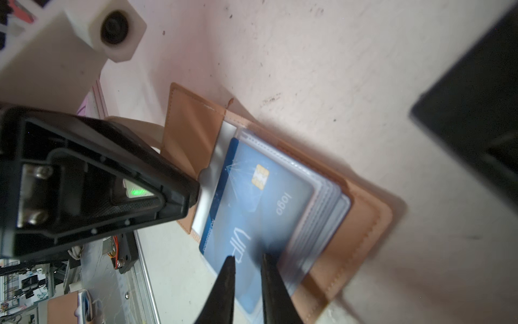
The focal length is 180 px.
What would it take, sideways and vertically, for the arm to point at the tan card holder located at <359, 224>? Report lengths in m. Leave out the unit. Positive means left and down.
[-0.047, -0.031]
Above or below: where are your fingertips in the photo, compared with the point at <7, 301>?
above
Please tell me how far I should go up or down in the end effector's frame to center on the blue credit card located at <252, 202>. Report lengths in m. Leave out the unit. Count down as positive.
-0.023
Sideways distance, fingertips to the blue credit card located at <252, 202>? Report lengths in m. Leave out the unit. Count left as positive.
-0.003
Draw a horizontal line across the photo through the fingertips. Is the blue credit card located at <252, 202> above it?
yes
